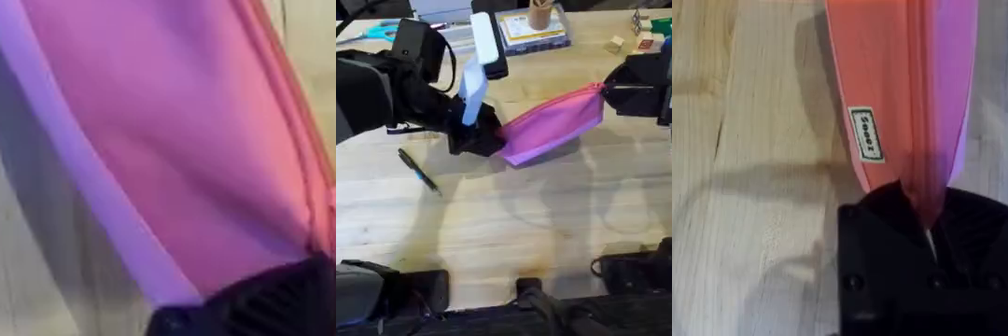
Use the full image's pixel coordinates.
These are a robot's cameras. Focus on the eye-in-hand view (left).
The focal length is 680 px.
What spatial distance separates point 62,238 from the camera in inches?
13.52

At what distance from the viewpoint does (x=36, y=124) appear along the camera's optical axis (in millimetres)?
345

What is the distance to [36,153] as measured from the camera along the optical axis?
0.344 m

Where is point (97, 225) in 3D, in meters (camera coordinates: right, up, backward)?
(-0.033, -0.028, -0.349)

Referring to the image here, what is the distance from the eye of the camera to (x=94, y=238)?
349 mm

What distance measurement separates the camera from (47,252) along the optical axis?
1.115 feet

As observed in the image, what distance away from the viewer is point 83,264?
0.345 metres

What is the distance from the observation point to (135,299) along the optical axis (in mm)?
354

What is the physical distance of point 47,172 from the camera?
0.344 metres

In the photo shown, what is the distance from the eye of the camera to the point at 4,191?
13.23 inches
